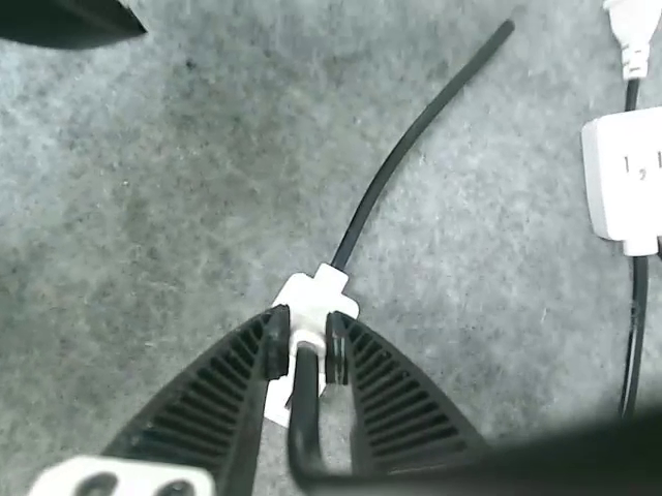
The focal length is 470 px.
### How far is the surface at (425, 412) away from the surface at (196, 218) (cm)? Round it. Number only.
12

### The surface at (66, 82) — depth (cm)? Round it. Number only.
17

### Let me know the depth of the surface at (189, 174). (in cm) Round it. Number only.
18

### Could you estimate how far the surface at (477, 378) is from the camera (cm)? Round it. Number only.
19

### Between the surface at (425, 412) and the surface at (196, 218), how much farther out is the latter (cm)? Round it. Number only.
9

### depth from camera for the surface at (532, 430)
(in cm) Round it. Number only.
19

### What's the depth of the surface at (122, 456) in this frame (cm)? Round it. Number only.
8

